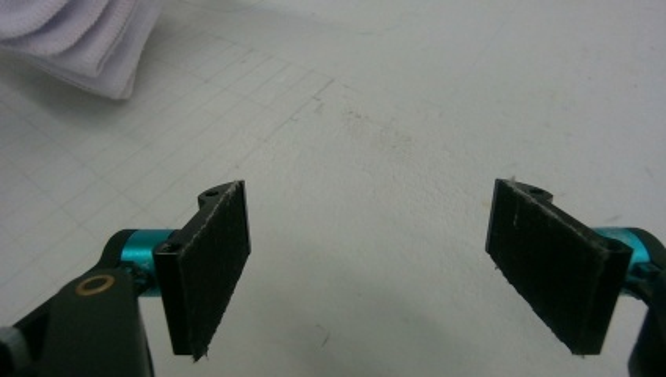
Query: How far is the point at 530,49 from me, looking through this camera in mm? Answer in JSON.
Result: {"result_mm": 247}
Query: I wonder if the point at 319,297 is further away from the camera than the point at 621,157. Answer in JSON.
Result: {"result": false}
Query: I need to know if the gridded mat located at 377,102 is closer than 530 mm to the camera. Answer in JSON.
Result: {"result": true}
Query: Which object has the greater depth, the point at 181,128 or the point at 362,311? Answer in JSON.
Result: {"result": "point at 181,128"}
Query: Distance of the point at 658,175 from the lens in mm? Answer in JSON.
Result: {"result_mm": 172}
Query: How far do you reckon the point at 319,297 is from the gridded mat located at 377,102 in mm? Answer in JSON.
Result: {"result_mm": 130}
Query: For the log: distance between the point at 442,95 and the point at 362,311 in mm? Answer in JSON.
Result: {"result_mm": 149}
Query: Depth reading at the point at 442,95 in mm? Answer in JSON.
Result: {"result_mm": 219}
